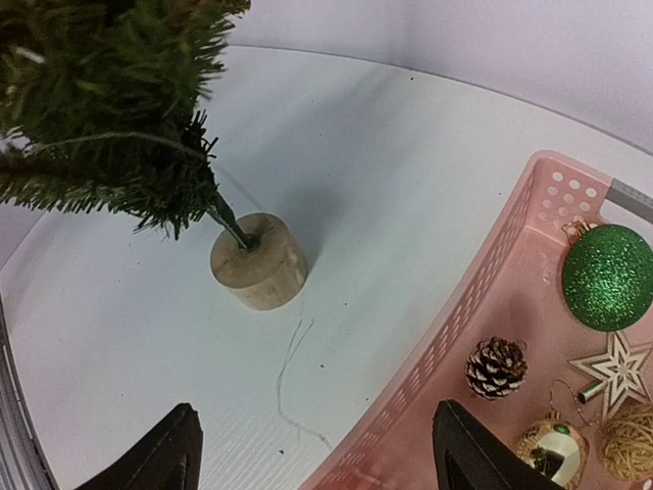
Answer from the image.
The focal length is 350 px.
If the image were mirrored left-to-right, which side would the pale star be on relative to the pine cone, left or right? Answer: Left
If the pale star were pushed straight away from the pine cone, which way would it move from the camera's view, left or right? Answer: Right
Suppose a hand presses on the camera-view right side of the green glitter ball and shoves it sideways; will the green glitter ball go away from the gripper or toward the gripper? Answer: Toward the gripper
